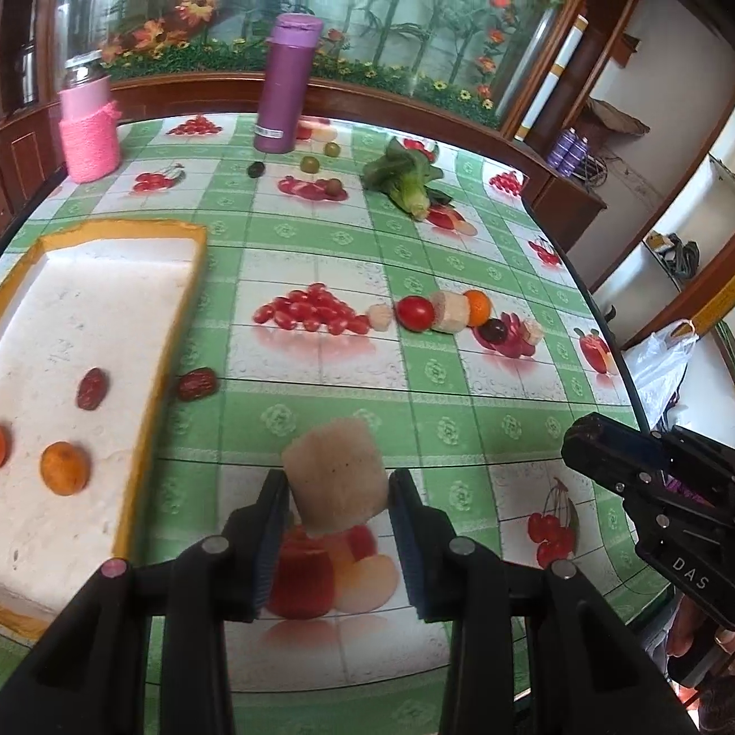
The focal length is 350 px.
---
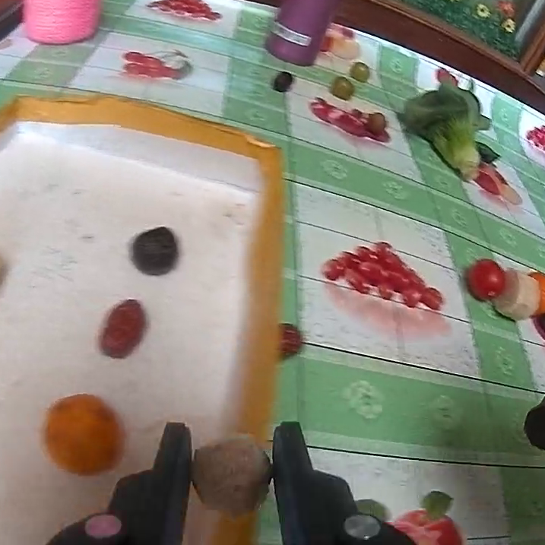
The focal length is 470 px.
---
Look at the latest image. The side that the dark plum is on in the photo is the left.
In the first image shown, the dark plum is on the right.
